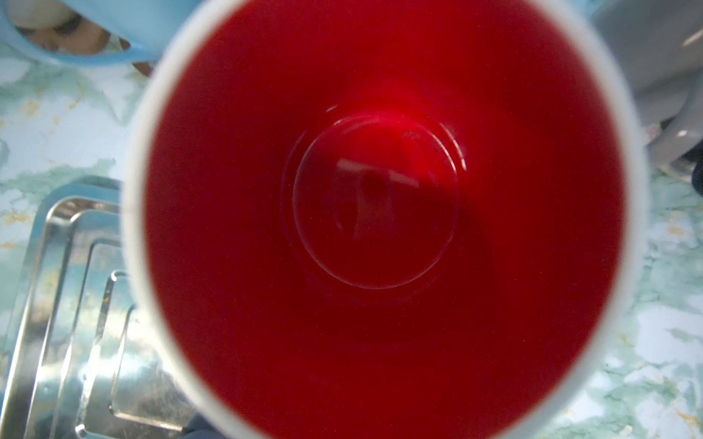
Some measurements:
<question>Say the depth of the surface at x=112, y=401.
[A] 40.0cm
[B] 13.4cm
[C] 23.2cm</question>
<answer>C</answer>
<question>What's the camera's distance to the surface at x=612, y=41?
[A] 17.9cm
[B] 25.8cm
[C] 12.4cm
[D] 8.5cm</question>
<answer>C</answer>
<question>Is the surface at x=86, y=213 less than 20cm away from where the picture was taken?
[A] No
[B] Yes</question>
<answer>A</answer>
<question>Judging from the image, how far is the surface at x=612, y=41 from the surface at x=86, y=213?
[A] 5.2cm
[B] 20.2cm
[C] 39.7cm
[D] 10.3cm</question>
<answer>C</answer>
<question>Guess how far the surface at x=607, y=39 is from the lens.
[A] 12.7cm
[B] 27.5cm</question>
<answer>A</answer>
